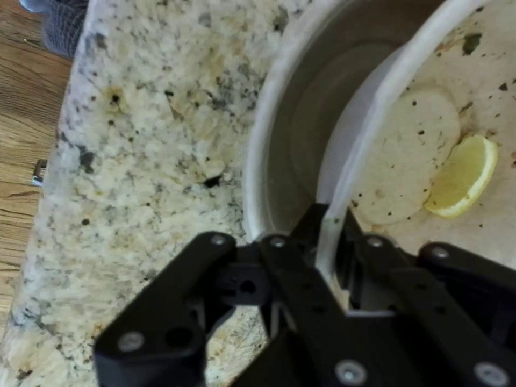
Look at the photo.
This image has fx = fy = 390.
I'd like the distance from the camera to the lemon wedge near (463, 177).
roughly 241 millimetres
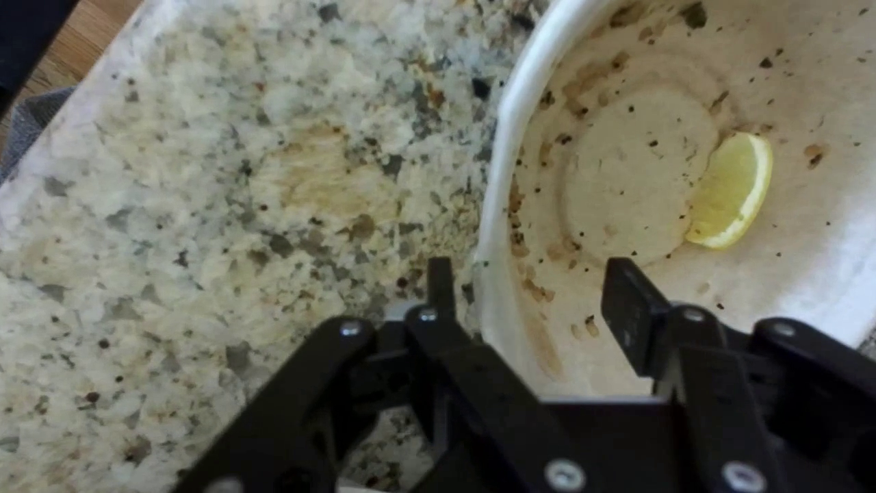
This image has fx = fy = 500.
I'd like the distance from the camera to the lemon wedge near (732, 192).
roughly 226 millimetres
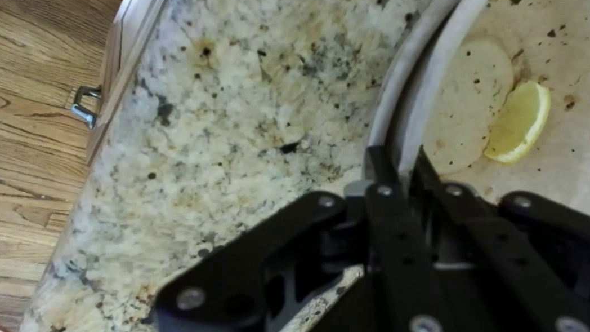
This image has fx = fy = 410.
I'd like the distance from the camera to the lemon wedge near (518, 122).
roughly 263 millimetres
